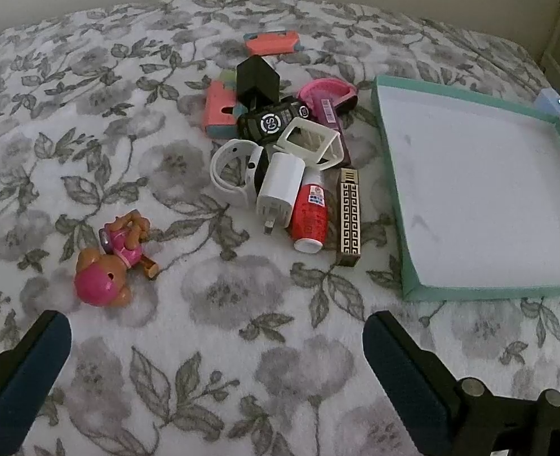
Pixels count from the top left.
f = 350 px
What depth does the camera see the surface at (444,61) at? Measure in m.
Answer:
0.424 m
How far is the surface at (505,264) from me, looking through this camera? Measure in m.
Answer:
0.271 m
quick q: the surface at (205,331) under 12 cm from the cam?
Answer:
no
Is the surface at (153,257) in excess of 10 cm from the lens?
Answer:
yes
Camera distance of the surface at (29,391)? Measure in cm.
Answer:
6.7 cm
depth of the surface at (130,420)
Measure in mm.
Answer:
196 mm
